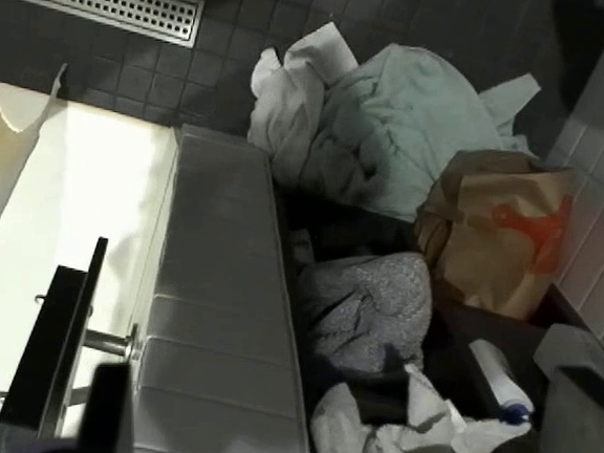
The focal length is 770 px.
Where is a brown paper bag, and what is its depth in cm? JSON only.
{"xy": [497, 234], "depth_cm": 99.8}
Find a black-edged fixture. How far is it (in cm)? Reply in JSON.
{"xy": [52, 345], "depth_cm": 74.2}
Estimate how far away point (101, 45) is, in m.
1.170
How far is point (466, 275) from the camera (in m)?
1.025
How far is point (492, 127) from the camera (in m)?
1.168
